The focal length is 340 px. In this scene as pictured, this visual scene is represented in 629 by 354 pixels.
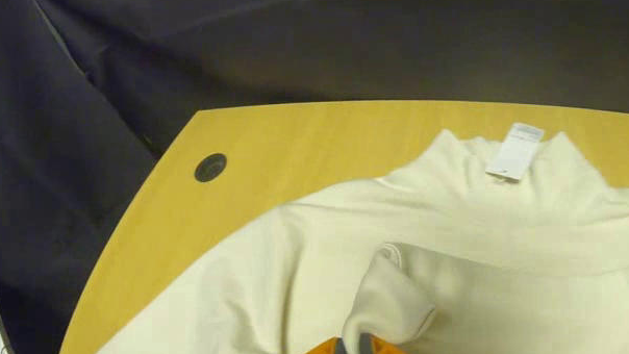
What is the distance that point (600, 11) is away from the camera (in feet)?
0.717

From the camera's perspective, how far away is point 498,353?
180 millimetres

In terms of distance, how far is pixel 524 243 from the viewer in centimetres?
24.5

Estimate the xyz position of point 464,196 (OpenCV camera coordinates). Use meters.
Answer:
(0.146, 0.020, 0.300)

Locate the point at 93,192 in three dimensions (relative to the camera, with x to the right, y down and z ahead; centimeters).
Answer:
(-55.9, 3.4, 70.4)

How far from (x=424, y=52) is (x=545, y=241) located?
11.51 inches

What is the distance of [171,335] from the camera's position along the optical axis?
0.957 feet

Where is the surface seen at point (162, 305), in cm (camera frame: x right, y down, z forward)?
(-17.6, 16.0, 32.3)

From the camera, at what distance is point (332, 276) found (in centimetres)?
28.3

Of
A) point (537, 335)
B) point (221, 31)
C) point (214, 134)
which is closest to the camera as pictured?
point (537, 335)

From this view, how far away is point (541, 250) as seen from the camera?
0.233 metres

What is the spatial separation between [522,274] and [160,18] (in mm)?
638

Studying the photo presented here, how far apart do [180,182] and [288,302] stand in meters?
0.303

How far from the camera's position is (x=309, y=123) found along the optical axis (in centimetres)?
48.4

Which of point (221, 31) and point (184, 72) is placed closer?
point (221, 31)

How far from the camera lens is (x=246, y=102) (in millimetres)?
593

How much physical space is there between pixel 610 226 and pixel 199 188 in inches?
19.75

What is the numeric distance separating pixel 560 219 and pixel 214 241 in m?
0.374

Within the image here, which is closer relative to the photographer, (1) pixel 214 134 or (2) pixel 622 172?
(2) pixel 622 172

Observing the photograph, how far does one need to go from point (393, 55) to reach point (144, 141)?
0.642 metres

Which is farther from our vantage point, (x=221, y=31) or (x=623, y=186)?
(x=221, y=31)

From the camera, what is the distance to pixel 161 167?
53.6 cm

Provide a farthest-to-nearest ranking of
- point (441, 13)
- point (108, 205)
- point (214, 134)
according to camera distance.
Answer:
1. point (108, 205)
2. point (214, 134)
3. point (441, 13)
